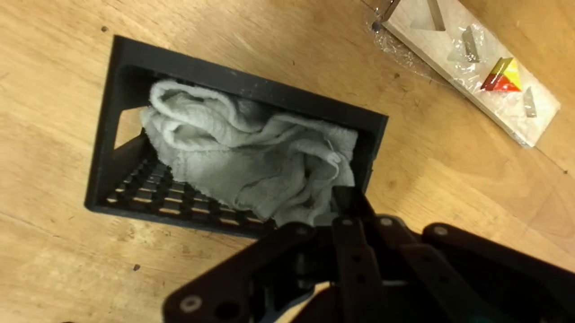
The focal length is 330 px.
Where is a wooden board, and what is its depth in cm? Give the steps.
Location: (434, 25)
Endpoints: (454, 85), (495, 37)
Size in pixels = √((495 - 454)² + (85 - 37)²) = 63 px
Actual size ≈ 5.6 cm
Depth = focal length × actual size / size in pixels = 330 × 5.6 / 63 = 29.3 cm
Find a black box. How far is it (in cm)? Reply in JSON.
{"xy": [134, 191], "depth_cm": 17.6}
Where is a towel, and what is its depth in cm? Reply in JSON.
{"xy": [262, 157], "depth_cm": 19.7}
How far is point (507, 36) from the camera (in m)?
0.330
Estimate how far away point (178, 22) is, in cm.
26.0
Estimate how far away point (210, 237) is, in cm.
30.1
